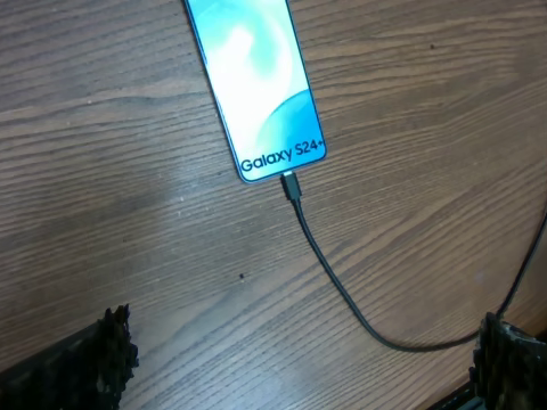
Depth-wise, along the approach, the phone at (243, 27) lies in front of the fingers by 230 mm.
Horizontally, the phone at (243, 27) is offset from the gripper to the left.
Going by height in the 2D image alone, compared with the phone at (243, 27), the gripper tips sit lower.
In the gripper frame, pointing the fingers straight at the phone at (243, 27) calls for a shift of 46 mm to the left and 71 mm up.
